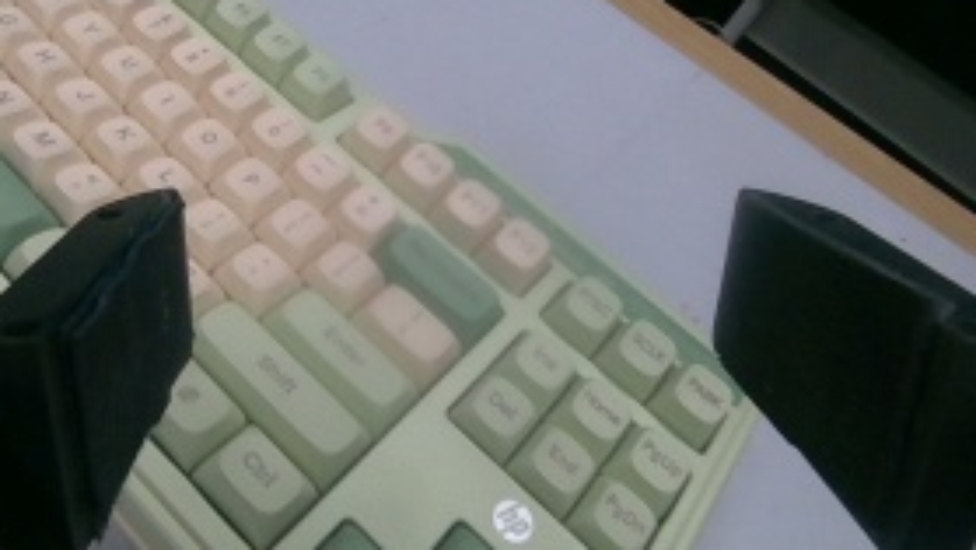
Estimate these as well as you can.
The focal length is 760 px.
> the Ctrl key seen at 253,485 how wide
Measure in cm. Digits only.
2.2
